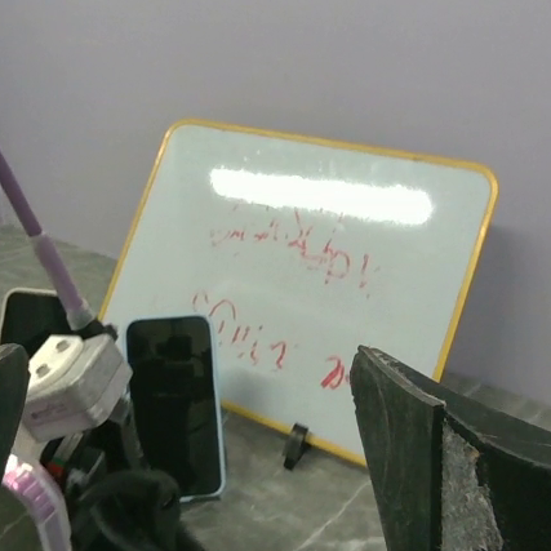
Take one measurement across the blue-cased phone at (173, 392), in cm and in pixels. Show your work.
Actual size ≈ 14.7 cm
Edges: (166, 317), (184, 500)
Size in the image = √((184 - 166)² + (500 - 317)²) = 184 px
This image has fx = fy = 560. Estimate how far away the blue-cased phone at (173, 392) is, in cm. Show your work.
Distance = focal length · actual size / size in the image = 560 · 14.7 / 184 = 44.7 cm
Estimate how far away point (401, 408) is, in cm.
11.1
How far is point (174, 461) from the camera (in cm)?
45.1
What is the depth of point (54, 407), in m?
0.23
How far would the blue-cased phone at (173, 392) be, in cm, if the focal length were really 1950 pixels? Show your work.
Distance = focal length · actual size / size in the image = 1950 · 14.7 / 184 = 155.8 cm
